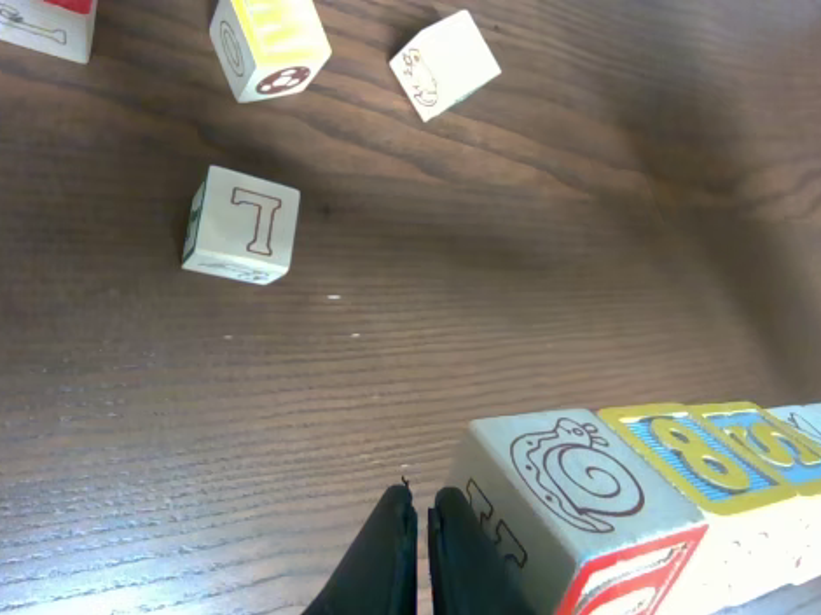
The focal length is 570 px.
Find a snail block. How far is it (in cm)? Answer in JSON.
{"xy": [268, 32], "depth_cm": 18.7}
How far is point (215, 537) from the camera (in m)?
0.195
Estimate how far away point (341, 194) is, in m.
0.232
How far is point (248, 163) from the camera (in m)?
0.212
